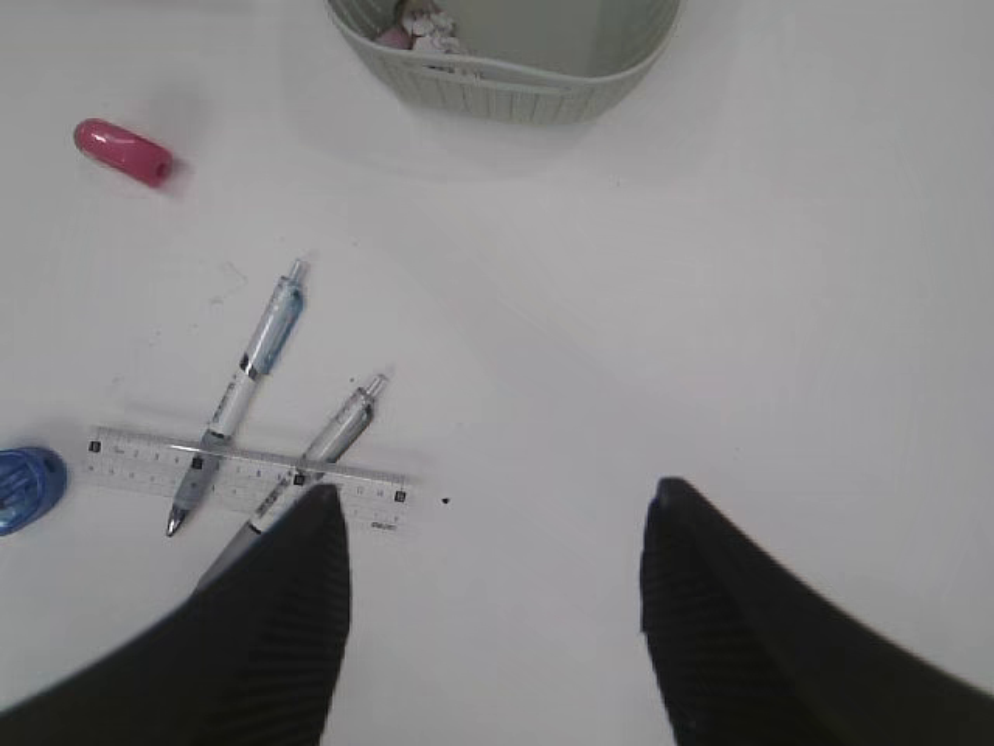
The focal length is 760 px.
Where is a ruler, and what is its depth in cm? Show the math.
Pixel: (135, 462)
Edge pixels: (241, 511), (251, 451)
Span in pixels = sqrt((251 - 241)^2 + (511 - 451)^2) = 61 px
Real span: about 3.0 cm
Depth = focal length * real span / span in pixels = 760 * 3.0 / 61 = 37.4 cm
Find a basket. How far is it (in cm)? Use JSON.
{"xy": [522, 78], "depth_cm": 31.1}
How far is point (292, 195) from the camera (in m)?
0.395
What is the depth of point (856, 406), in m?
0.389
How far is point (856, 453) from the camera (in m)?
0.388
